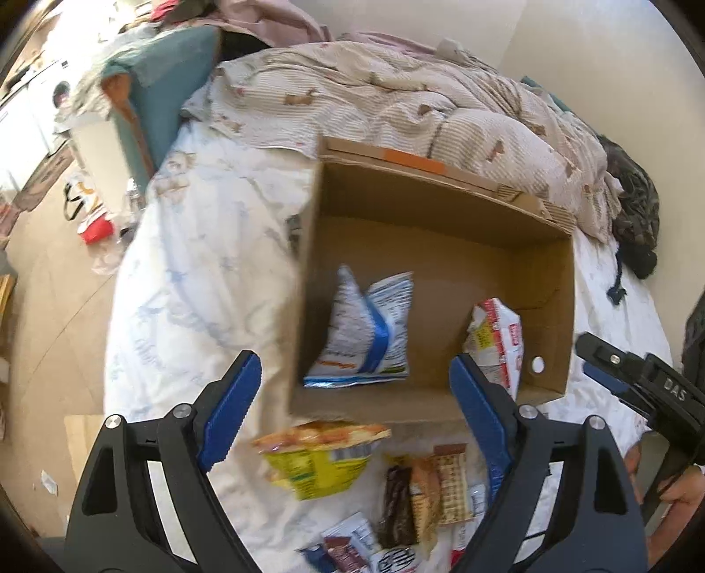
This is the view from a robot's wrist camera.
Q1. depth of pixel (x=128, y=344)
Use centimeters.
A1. 21.9 centimeters

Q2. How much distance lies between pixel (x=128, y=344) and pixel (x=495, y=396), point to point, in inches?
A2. 13.0 inches

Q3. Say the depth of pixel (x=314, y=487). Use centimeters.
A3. 15.3 centimeters

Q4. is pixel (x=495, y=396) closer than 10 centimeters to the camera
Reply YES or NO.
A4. YES

